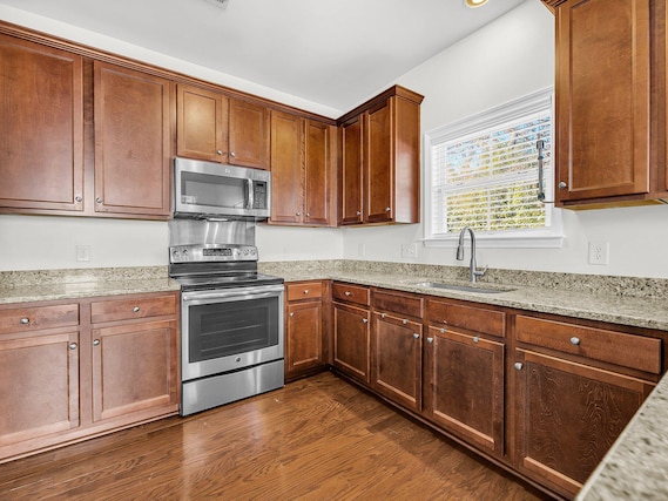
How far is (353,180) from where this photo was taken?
329cm

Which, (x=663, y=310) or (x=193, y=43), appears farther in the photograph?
(x=193, y=43)

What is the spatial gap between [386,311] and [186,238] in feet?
5.99

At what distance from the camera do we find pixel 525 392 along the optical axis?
163cm

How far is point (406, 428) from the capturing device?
7.19ft

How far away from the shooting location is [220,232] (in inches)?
121

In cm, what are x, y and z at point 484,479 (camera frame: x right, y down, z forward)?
(78, 118, 172)

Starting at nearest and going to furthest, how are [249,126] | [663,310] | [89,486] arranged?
[663,310] < [89,486] < [249,126]

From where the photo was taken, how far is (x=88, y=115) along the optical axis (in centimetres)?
231

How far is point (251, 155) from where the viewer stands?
300cm

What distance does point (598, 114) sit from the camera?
5.21 ft

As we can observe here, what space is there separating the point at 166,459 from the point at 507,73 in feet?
10.7

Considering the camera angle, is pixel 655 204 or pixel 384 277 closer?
pixel 655 204

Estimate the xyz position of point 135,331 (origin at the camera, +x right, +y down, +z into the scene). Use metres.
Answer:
(-1.29, 0.53, 2.20)

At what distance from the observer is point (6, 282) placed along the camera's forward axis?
230cm

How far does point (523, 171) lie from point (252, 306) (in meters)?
2.20

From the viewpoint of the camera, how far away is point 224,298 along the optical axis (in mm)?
2489

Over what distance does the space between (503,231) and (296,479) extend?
80.0 inches

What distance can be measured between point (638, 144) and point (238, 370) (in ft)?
8.96

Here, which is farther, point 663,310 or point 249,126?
point 249,126

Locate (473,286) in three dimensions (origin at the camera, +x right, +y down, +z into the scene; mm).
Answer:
(981, 255, 2337)

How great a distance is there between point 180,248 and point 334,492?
7.11 feet

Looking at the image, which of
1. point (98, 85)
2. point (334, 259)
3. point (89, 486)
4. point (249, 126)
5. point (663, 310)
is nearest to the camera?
point (663, 310)
